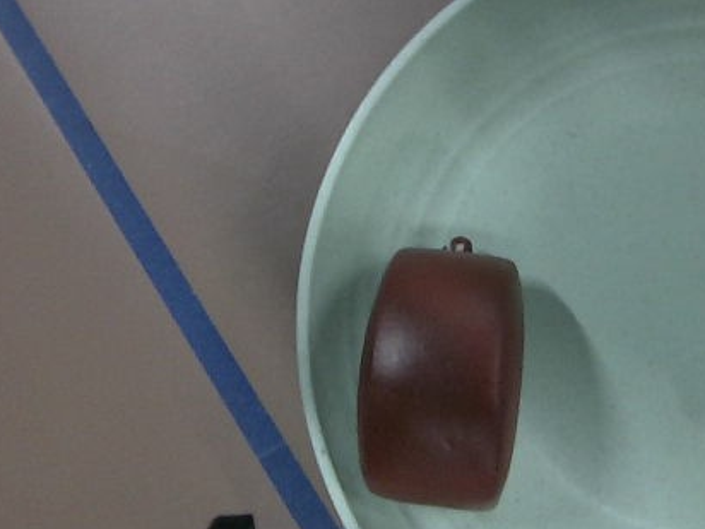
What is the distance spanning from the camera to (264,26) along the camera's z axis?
0.805ft

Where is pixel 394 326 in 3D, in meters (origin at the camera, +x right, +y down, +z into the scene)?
(0.010, 0.014, 0.182)

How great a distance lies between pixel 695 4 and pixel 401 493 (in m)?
0.145

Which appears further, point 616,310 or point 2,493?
point 2,493

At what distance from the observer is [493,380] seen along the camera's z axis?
6.89 inches

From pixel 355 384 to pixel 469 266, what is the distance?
50mm

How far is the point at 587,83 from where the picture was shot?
0.209m

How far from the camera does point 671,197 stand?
0.204 metres

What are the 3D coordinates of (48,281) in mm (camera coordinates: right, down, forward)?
(-96, 5, 263)

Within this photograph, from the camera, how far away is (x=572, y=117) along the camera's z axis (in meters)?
0.211

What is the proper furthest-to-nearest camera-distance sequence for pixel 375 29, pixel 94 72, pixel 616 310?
1. pixel 94 72
2. pixel 375 29
3. pixel 616 310

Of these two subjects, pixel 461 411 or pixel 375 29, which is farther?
pixel 375 29

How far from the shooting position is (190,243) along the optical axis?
25.0cm

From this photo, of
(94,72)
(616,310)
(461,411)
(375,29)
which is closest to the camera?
(461,411)

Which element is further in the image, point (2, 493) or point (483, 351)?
point (2, 493)

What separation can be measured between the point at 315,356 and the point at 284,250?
4.4 centimetres

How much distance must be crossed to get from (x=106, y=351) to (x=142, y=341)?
0.013 meters

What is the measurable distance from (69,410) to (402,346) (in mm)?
130

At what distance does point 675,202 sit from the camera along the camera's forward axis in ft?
0.667

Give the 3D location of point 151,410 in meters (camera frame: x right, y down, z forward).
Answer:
(-0.061, 0.044, 0.250)

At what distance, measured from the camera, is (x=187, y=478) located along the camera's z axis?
0.245 metres

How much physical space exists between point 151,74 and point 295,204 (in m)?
0.064

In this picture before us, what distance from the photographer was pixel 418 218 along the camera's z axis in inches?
8.65
